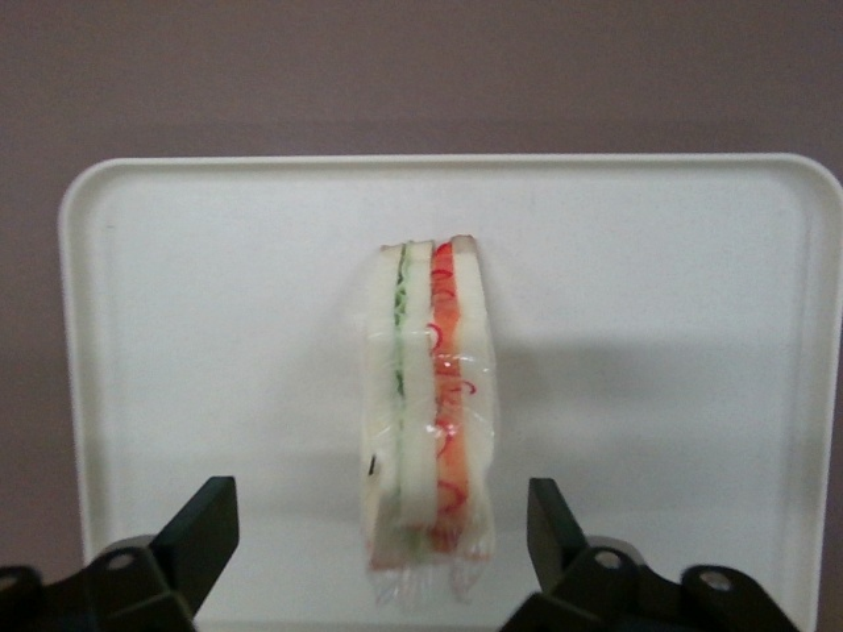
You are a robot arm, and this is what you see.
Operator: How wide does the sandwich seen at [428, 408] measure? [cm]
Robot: 4.9 cm
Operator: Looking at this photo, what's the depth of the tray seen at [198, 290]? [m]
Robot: 0.261 m
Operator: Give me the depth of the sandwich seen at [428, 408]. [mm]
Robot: 186 mm
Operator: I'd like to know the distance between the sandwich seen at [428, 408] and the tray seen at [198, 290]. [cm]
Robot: 14.8 cm
